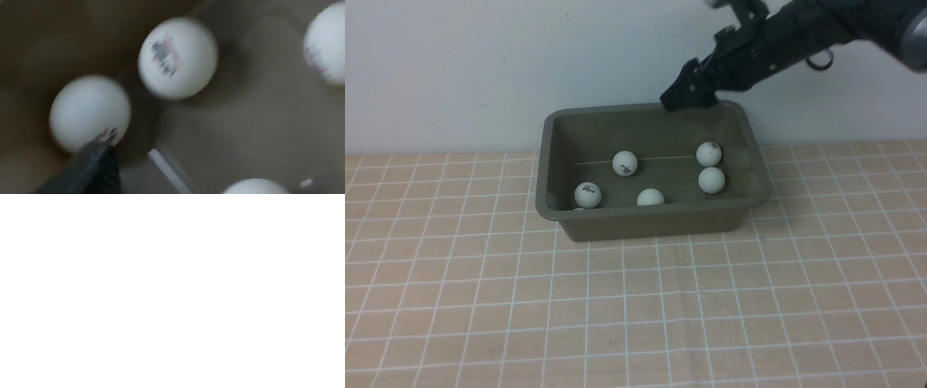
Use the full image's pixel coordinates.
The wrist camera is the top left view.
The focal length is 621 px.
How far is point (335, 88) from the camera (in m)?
0.34
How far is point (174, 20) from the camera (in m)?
0.36
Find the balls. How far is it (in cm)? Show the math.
Position in the image: (178, 57)
Opposite edges: (148, 88), (207, 29)
Span in pixels = sqrt((207 - 148)^2 + (88 - 29)^2) = 83 px
Physical span: about 4.5 cm
Depth = focal length * physical span / span in pixels = 621 * 4.5 / 83 = 33.7 cm
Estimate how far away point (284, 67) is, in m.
0.35
